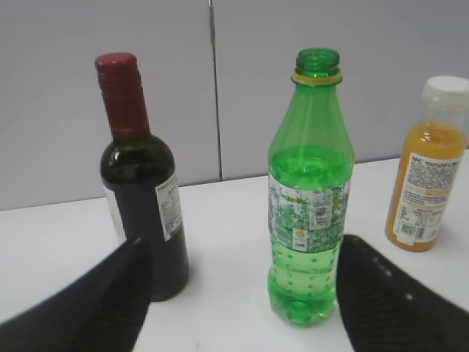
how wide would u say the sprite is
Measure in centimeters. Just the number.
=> 5.4
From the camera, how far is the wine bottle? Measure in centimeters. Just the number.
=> 27.0
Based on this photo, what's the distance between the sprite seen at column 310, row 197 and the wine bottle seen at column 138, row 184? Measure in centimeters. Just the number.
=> 12.6
